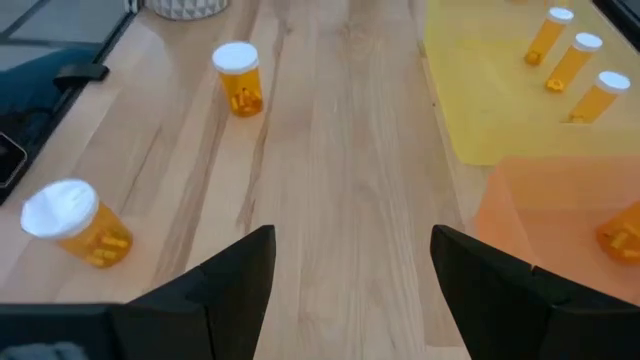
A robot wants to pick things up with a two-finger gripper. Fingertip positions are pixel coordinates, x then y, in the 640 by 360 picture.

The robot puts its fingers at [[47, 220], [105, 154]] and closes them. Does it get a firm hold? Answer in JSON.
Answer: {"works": false, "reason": "finger_hits_object"}

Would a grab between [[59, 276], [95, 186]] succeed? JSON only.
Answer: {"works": true}

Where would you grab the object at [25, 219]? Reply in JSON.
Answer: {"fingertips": [[42, 263], [120, 195]]}

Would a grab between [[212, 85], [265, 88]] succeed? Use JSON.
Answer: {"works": true}

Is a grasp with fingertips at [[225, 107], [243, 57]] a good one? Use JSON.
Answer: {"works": true}

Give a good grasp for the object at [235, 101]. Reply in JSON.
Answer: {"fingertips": [[209, 86], [271, 75]]}

